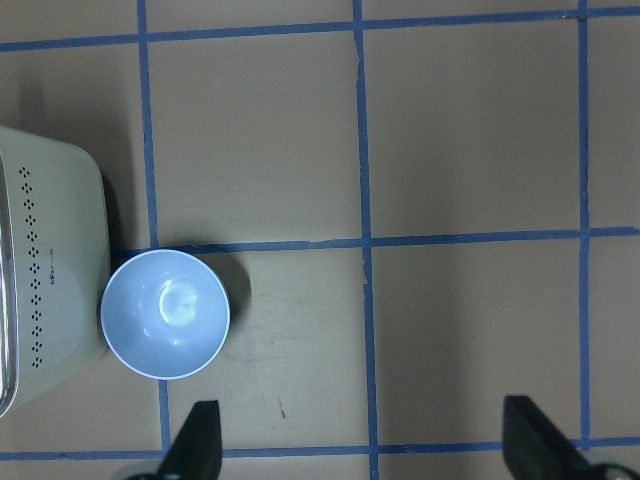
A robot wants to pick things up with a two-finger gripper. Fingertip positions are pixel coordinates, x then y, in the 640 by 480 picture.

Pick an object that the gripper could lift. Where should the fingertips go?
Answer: [[97, 306], [159, 306]]

